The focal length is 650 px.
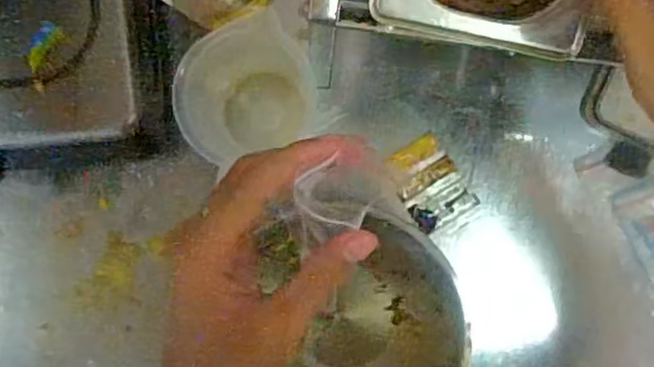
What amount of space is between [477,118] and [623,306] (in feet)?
0.666

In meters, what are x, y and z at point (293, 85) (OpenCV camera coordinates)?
(-0.029, -0.084, 0.556)

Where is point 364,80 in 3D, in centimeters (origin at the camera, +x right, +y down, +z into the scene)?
(3.2, -8.8, 55.8)

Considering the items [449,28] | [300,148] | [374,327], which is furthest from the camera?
[374,327]

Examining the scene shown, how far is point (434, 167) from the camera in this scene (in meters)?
0.561

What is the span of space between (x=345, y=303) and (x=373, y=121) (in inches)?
6.28

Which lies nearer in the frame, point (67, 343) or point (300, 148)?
point (300, 148)

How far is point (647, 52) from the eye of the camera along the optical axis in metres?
0.248

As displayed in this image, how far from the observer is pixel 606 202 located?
552 millimetres

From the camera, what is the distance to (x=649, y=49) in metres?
0.247

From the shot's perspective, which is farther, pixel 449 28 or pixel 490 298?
pixel 490 298

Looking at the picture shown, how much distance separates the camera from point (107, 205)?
56.5 centimetres

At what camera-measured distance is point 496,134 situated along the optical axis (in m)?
0.557

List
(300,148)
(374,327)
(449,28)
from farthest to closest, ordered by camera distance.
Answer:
(374,327)
(449,28)
(300,148)

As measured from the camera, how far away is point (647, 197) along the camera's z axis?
54.9 cm

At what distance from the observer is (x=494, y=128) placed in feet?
1.829

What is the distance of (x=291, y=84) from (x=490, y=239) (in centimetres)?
21.5

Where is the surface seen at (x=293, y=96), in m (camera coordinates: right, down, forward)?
(-0.029, -0.075, 0.558)

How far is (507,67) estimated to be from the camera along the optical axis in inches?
21.74

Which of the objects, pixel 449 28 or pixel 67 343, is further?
pixel 67 343

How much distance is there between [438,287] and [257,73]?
0.232 meters

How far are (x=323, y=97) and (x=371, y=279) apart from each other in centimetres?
16.3

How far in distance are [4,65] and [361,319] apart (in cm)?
33.6
